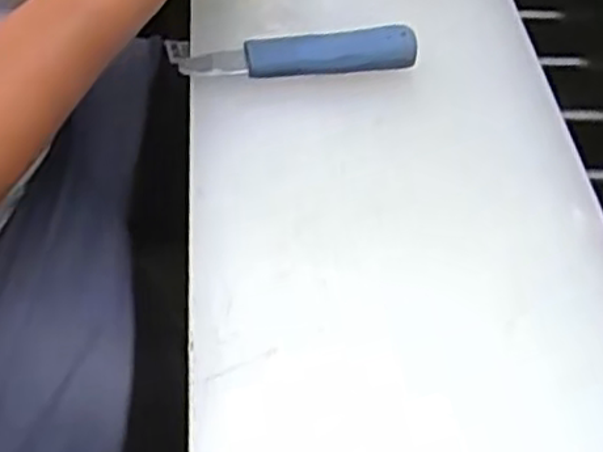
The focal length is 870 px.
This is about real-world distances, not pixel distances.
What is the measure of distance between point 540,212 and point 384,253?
96 mm

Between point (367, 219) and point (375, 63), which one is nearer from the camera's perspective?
point (367, 219)

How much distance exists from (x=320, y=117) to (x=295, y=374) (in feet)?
0.64

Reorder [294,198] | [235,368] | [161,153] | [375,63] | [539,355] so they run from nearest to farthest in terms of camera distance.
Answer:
1. [235,368]
2. [539,355]
3. [294,198]
4. [375,63]
5. [161,153]

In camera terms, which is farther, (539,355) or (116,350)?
(116,350)

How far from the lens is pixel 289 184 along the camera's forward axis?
527 mm

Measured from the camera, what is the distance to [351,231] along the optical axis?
1.668 ft

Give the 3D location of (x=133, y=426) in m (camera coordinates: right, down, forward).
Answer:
(-0.120, 0.142, 0.624)

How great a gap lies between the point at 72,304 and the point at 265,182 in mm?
169

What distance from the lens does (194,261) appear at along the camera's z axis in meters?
0.48

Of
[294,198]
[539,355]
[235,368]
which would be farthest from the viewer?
[294,198]

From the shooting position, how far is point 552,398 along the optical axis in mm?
459

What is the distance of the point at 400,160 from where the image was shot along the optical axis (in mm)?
543

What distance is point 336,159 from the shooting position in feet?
1.78

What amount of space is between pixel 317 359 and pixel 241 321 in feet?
0.14

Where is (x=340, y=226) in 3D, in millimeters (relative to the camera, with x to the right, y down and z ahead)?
(22, 0, 511)

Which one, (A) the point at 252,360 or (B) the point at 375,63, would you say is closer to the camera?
(A) the point at 252,360

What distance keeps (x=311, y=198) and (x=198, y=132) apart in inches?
3.29

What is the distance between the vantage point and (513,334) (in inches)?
18.79

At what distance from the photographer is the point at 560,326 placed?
0.48 metres

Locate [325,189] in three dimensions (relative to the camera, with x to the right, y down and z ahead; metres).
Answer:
(0.014, -0.022, 0.525)

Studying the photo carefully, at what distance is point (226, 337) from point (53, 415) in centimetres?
19.9

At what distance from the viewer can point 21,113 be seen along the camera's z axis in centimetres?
41.5
